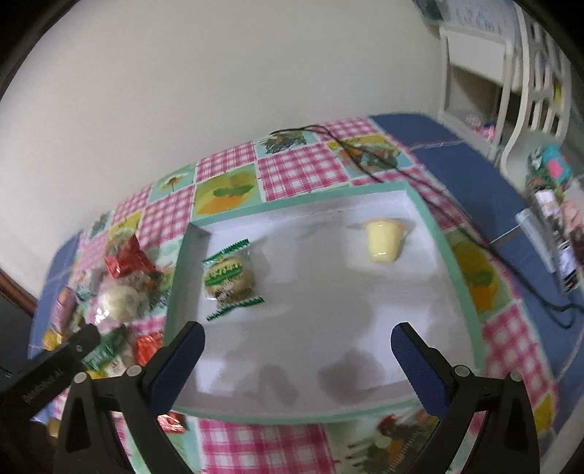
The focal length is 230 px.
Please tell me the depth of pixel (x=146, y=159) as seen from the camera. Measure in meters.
0.389m.
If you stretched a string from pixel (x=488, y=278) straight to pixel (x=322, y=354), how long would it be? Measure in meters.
0.207m.
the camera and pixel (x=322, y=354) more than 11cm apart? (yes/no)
Yes.
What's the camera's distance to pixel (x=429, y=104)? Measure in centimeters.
42.0cm.
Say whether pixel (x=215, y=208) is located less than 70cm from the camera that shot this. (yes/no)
Yes.
